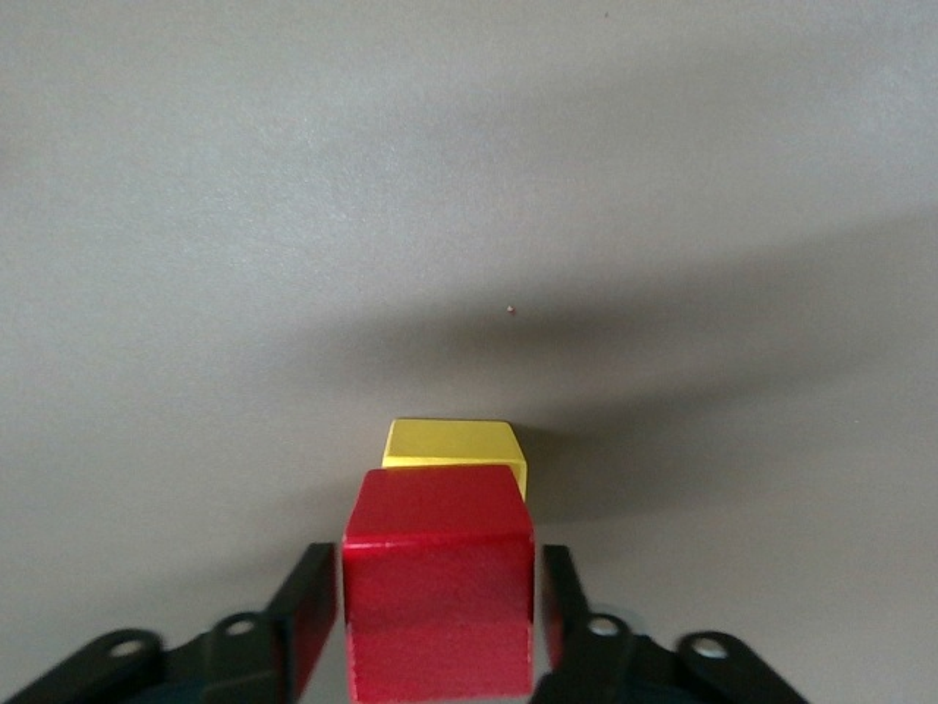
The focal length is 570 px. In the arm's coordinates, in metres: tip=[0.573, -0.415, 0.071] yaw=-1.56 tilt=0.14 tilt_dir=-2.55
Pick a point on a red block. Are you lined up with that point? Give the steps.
Red block: pixel (437, 587)
Where the gripper would land: (437, 573)
Gap right in the picture ≈ 0.000 m
Gap up in the picture ≈ 0.008 m (measured parallel to the ground, though from here the point appears below the landing spot)
Picture right, in the arm's axes = (cos(yaw), sin(yaw)) = (cos(-1.56), sin(-1.56)) = (0.011, -1.000)
Picture up, in the arm's axes = (-sin(yaw), cos(yaw)) = (1.000, 0.011)
Move = gap right · picture right + gap up · picture up = 0.000 · (0.011, -1.000) + 0.008 · (1.000, 0.011) = (0.008, 0.000) m
Goal = tip + move = (0.573, -0.415) + (0.008, 0.000) = (0.581, -0.415) m
Length of the move = √(0.008² + 0.000²) = 0.008 m
Lined up (within 0.02 m)? 0.008 < 0.02, so yes
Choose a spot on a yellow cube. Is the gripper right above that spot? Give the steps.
Yellow cube: pixel (453, 440)
Where the gripper would land: (437, 573)
Gap right in the picture ≈ 0.007 m
Gap up in the picture ≈ 0.021 m
Picture right, in the arm's axes = (cos(yaw), sin(yaw)) = (cos(-1.56), sin(-1.56)) = (0.011, -1.000)
Picture up, in the arm's axes = (-sin(yaw), cos(yaw)) = (1.000, 0.011)
Move = gap right · picture right + gap up · picture up = 0.007 · (0.011, -1.000) + 0.021 · (1.000, 0.011) = (0.021, -0.007) m
Goal = tip + move = (0.573, -0.415) + (0.021, -0.007) = (0.594, -0.422) m
Length of the move = √(0.021² + (-0.007)²) = 0.022 m
Lined up (within 0.02 m)? 0.022 ≥ 0.02, so no
